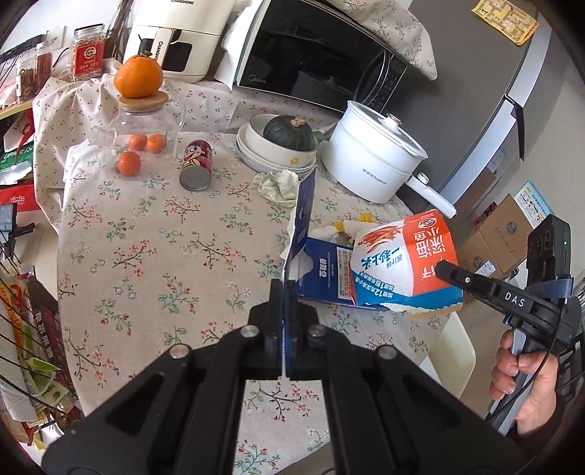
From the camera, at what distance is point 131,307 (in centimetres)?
19.2

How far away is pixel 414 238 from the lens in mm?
219

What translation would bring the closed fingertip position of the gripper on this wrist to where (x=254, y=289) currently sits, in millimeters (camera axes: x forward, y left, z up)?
(141, 35, -39)

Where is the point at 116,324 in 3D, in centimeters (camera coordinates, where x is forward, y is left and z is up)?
(17.2, 17.5, -9.9)

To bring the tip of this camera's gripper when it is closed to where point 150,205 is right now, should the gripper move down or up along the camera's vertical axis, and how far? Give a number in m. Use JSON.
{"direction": "up", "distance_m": 0.070}

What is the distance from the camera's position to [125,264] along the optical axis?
0.22 meters

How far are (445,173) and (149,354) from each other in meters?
0.83

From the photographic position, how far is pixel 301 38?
0.35m

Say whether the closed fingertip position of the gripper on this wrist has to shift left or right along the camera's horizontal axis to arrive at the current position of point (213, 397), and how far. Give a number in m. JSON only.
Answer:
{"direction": "left", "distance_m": 0.018}

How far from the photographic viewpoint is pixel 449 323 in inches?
18.20

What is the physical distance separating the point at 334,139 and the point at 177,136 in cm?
35.0

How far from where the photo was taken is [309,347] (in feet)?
0.25

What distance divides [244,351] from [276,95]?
1.882ft

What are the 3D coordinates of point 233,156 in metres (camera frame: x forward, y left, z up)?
(0.425, 0.099, 0.146)

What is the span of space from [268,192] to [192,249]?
0.538 feet

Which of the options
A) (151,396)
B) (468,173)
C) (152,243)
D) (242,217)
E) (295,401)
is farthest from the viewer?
(468,173)

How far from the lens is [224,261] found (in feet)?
0.92

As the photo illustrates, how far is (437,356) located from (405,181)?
52.6 centimetres

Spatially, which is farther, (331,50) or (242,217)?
(331,50)

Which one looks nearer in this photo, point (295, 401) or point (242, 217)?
point (295, 401)

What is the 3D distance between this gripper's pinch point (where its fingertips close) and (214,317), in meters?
0.14

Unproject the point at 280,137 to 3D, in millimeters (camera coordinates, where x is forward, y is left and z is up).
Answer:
(381, 4, 167)

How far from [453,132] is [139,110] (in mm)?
813

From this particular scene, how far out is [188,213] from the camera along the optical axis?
305mm

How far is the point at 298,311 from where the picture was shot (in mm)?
94

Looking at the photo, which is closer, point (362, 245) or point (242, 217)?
point (362, 245)

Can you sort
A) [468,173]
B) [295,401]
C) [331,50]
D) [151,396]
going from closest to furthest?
[151,396] < [295,401] < [331,50] < [468,173]
